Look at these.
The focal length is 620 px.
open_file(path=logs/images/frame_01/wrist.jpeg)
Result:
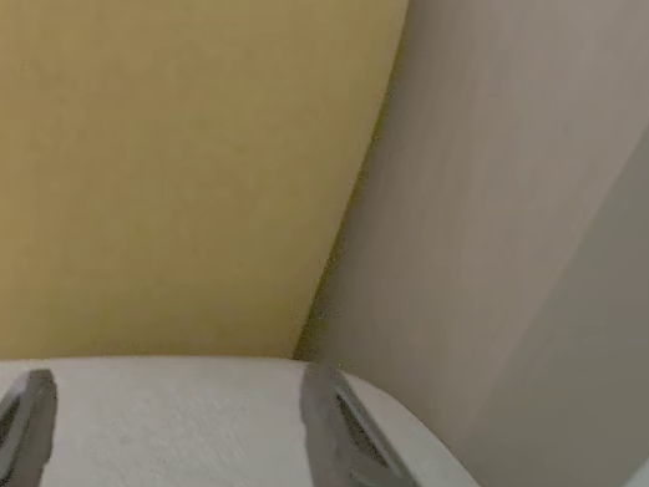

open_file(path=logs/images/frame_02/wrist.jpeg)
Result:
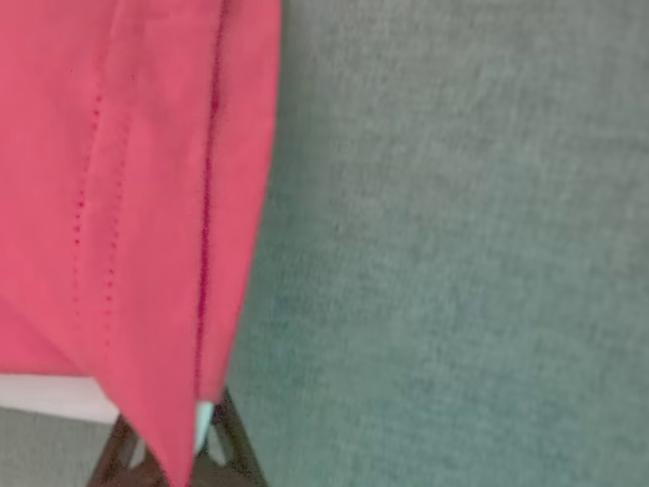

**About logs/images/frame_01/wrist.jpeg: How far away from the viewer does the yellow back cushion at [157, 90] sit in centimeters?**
Its depth is about 36.0cm.

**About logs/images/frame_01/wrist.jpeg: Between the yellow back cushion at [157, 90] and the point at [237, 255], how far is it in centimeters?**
Looks like 13.7cm.

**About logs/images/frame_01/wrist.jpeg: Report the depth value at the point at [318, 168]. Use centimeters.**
About 44.4cm from the camera.

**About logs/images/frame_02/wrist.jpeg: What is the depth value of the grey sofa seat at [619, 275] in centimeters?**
Close to 13.5cm.

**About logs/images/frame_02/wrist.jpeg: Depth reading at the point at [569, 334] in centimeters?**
About 13.5cm from the camera.

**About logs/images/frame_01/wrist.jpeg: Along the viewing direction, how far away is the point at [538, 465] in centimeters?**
About 45.1cm from the camera.

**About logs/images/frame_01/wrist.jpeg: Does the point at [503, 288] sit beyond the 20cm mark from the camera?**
Yep

